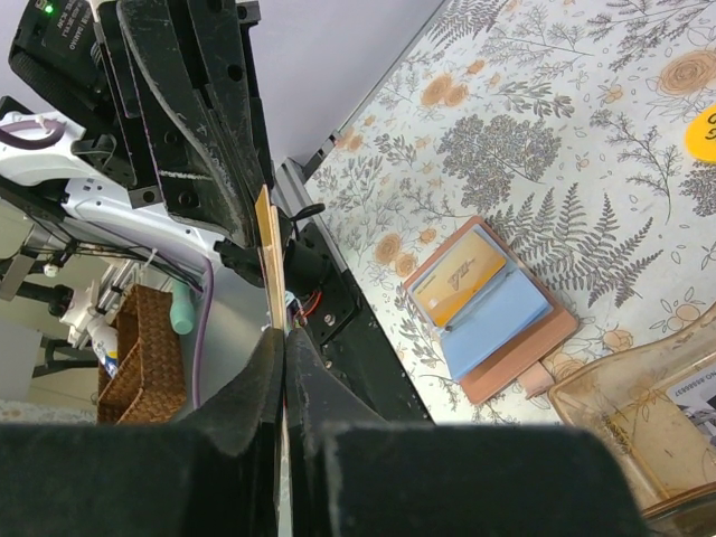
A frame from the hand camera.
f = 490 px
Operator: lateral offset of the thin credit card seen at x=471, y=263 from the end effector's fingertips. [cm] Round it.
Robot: Maybe 17 cm right.
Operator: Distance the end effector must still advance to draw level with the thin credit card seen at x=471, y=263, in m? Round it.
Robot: Approx. 0.21 m.
